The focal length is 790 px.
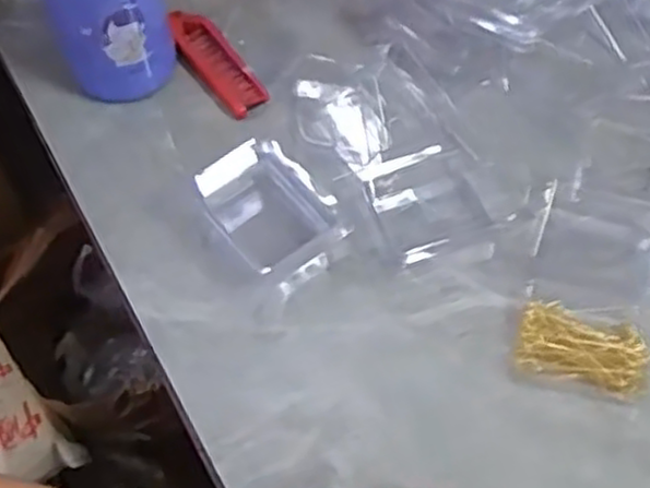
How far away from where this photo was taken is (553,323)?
0.448 metres

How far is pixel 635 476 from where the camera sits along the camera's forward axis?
411mm

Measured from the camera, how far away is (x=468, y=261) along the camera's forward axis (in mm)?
482

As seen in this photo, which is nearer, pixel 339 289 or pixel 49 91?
pixel 339 289

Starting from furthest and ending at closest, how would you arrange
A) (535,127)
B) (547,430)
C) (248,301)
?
1. (535,127)
2. (248,301)
3. (547,430)

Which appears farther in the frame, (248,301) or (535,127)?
(535,127)

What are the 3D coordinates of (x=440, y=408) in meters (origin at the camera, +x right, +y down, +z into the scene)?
(0.063, 0.090, 0.431)

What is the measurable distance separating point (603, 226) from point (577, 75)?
0.123 metres

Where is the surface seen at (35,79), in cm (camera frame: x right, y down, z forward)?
(-21.2, -12.1, 57.2)

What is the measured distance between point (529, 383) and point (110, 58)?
33.4 cm

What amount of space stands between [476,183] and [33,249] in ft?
1.625

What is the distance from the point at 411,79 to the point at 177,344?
0.244m

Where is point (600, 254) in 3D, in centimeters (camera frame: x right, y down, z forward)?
(16.6, 0.7, 47.9)

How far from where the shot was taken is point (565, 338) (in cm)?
44.3

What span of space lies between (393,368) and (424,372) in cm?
1.7

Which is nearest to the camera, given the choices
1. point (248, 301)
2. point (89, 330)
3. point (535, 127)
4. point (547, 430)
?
point (547, 430)

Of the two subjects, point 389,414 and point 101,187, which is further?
point 101,187

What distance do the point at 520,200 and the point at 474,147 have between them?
49 millimetres

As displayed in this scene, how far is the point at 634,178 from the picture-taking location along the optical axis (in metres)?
0.515

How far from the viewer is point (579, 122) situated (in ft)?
1.764

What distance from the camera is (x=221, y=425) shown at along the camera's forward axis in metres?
0.430

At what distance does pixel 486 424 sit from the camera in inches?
16.80

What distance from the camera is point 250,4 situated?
0.605 meters
